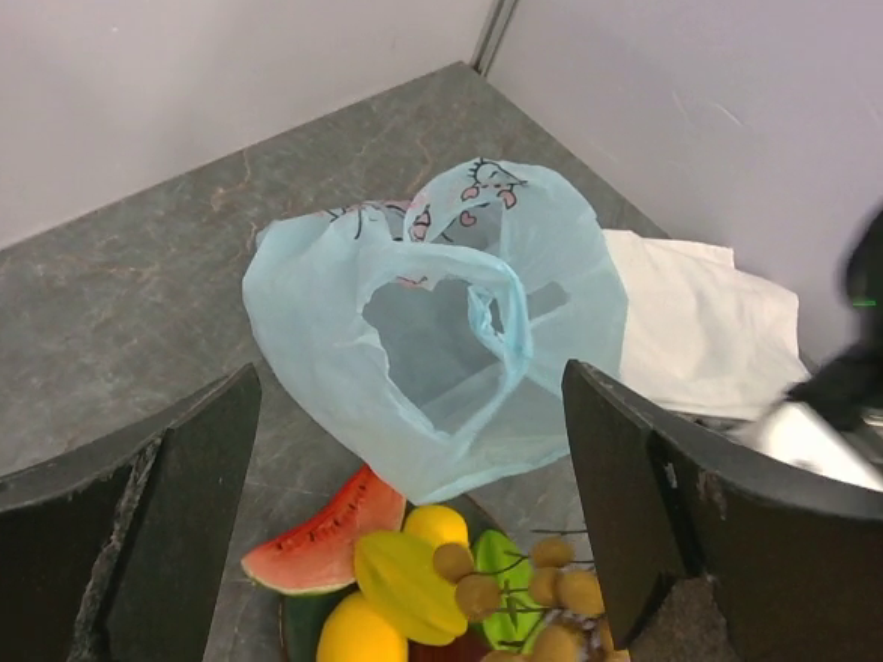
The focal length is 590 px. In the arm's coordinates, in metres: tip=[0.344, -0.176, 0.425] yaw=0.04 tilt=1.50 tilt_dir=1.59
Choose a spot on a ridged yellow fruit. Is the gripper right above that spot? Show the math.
Ridged yellow fruit: pixel (396, 575)
Going straight down, the gripper lands at: (307, 605)
Offset right in the image: about 0.058 m
Offset up in the image: about 0.012 m
Image right, in the arm's axes = (cos(yaw), sin(yaw)) = (cos(0.04), sin(0.04)) = (0.999, 0.040)
Image up, in the arm's axes = (-sin(yaw), cos(yaw)) = (-0.040, 0.999)
Move = offset right * image right + offset up * image up = 0.058 * (0.999, 0.040) + 0.012 * (-0.040, 0.999) = (0.057, 0.014) m
Target = tip + move = (0.344, -0.176) + (0.057, 0.014) = (0.401, -0.162) m
Distance to move = sqrt(0.057^2 + 0.014^2) = 0.059 m
Lined up (within 0.02 m)? 0.059 >= 0.02, so no
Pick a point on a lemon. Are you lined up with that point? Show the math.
Lemon: pixel (439, 525)
Going straight down, the gripper lands at: (307, 605)
Offset right in the image: about 0.098 m
Offset up in the image: about 0.056 m
Image right, in the arm's axes = (cos(yaw), sin(yaw)) = (cos(0.04), sin(0.04)) = (0.999, 0.040)
Image up, in the arm's axes = (-sin(yaw), cos(yaw)) = (-0.040, 0.999)
Move = offset right * image right + offset up * image up = 0.098 * (0.999, 0.040) + 0.056 * (-0.040, 0.999) = (0.096, 0.060) m
Target = tip + move = (0.344, -0.176) + (0.096, 0.060) = (0.440, -0.116) m
Distance to move = sqrt(0.096^2 + 0.060^2) = 0.113 m
Lined up (within 0.02 m)? 0.113 >= 0.02, so no
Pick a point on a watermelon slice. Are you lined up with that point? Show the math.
Watermelon slice: pixel (309, 560)
Going straight down, the gripper lands at: (307, 605)
Offset right in the image: about -0.003 m
Offset up in the image: about 0.028 m
Image right, in the arm's axes = (cos(yaw), sin(yaw)) = (cos(0.04), sin(0.04)) = (0.999, 0.040)
Image up, in the arm's axes = (-sin(yaw), cos(yaw)) = (-0.040, 0.999)
Move = offset right * image right + offset up * image up = -0.003 * (0.999, 0.040) + 0.028 * (-0.040, 0.999) = (-0.004, 0.028) m
Target = tip + move = (0.344, -0.176) + (-0.004, 0.028) = (0.340, -0.148) m
Distance to move = sqrt((-0.004)^2 + 0.028^2) = 0.028 m
Lined up (within 0.02 m)? 0.028 >= 0.02, so no
